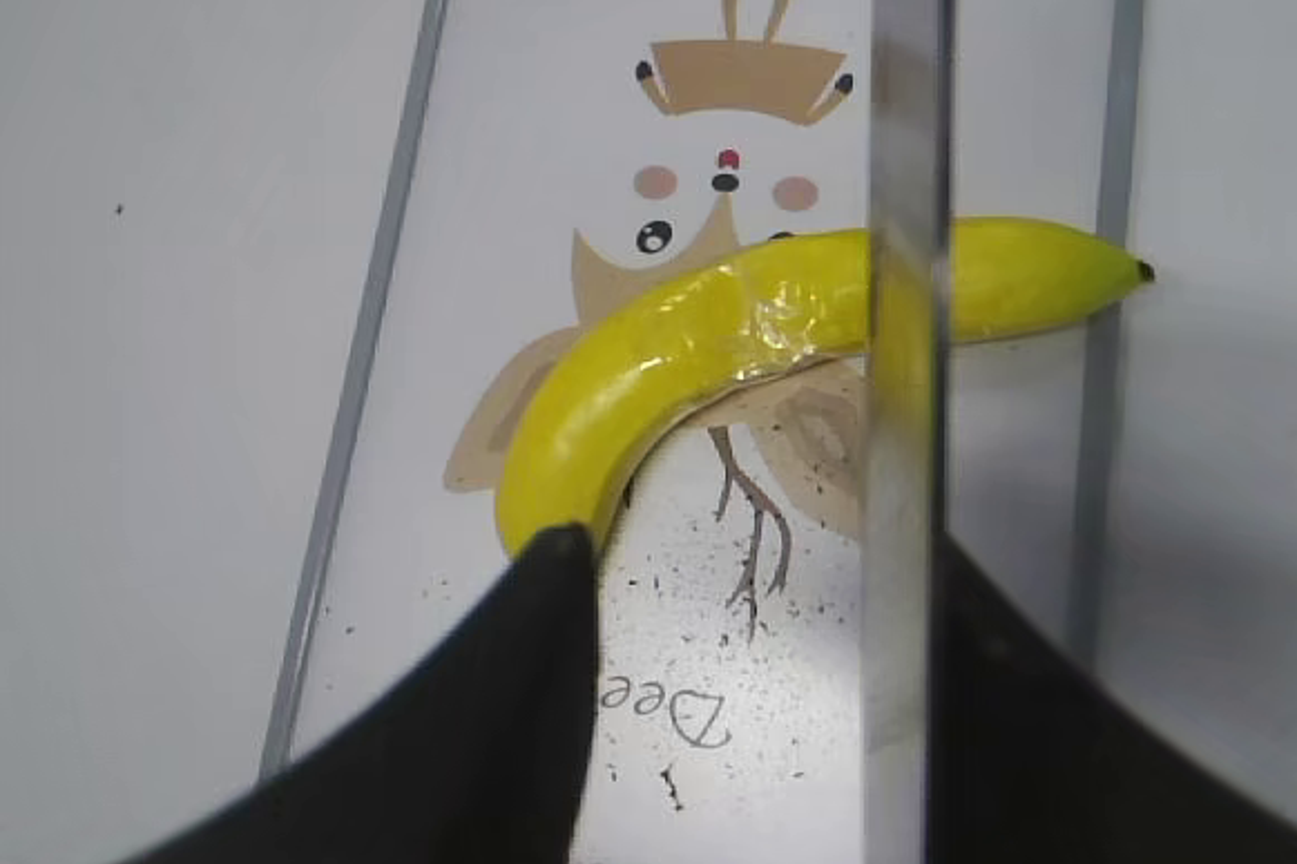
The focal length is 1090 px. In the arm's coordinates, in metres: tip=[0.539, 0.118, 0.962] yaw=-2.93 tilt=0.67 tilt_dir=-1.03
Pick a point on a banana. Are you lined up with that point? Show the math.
Banana: at (782, 306)
Spot straight below the gripper: (902, 621)
Error right in the picture ≈ -0.023 m
Error up in the picture ≈ 0.077 m
Picture right, in the arm's axes = (cos(yaw), sin(yaw)) = (cos(-2.93), sin(-2.93)) = (-0.978, -0.210)
Picture up, in the arm's axes = (-sin(yaw), cos(yaw)) = (0.210, -0.978)
Move = error right · picture right + error up · picture up = -0.023 · (-0.978, -0.210) + 0.077 · (0.210, -0.978) = (0.039, -0.070) m
Target = tip + move = (0.539, 0.118) + (0.039, -0.070) = (0.578, 0.048) m
Length of the move = √(0.039² + (-0.070)²) = 0.080 m
Lined up (within 0.02 m)? 0.080 ≥ 0.02, so no
